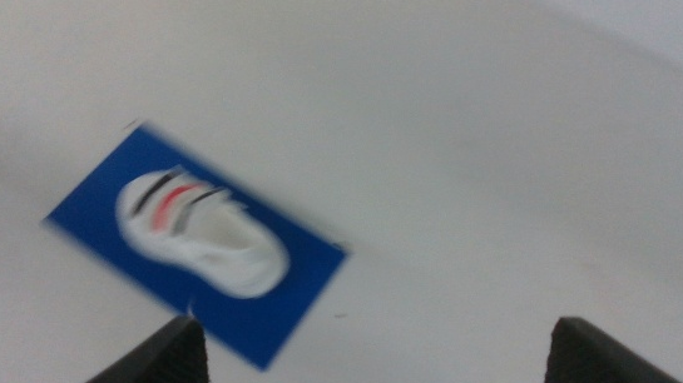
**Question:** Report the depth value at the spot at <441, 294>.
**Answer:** 38.4 centimeters.

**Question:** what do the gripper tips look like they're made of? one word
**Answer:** Rubber

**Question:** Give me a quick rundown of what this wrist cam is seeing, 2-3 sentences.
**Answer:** A small white shoe with dark and red stripes across it sits on a flat blue rectangle, left of center. The surface around it is pale and mostly empty, and the image is blurry. Two dark gripper tips poke in at the bottom edge.

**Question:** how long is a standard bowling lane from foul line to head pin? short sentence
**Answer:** It's 60 feet, or about 18.3 m, from the foul line to the head pin.

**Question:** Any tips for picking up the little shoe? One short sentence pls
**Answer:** Grip it gently across its narrow width so it doesn't get squashed or twist.

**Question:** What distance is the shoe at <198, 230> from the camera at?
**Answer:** 35.6 centimeters.

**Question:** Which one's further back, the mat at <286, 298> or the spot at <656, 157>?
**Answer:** The spot at <656, 157>.

